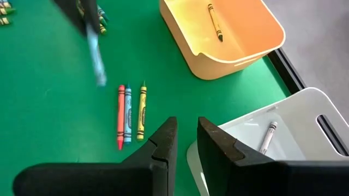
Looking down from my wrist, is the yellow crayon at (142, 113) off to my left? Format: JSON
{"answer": true}
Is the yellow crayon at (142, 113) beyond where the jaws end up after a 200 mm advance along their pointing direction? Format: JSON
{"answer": false}
